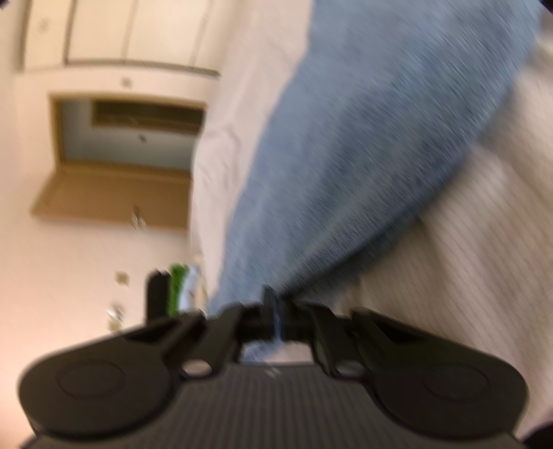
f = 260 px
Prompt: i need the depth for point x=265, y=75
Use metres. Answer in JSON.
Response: {"estimate_m": 0.39}

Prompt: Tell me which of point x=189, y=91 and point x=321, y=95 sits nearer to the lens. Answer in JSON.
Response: {"estimate": "point x=321, y=95"}

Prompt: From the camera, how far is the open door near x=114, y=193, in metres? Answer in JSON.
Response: {"estimate_m": 2.01}

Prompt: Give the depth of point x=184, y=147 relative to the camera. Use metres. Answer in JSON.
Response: {"estimate_m": 3.35}

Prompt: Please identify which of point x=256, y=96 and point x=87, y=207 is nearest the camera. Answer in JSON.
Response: {"estimate": "point x=256, y=96"}

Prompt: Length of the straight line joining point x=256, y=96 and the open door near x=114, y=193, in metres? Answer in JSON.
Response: {"estimate_m": 2.16}

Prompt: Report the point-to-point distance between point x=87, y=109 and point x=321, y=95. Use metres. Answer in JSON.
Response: {"estimate_m": 3.67}

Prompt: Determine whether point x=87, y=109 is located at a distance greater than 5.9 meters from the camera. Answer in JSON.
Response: {"estimate": false}

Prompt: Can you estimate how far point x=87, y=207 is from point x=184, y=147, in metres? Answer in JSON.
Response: {"estimate_m": 1.87}

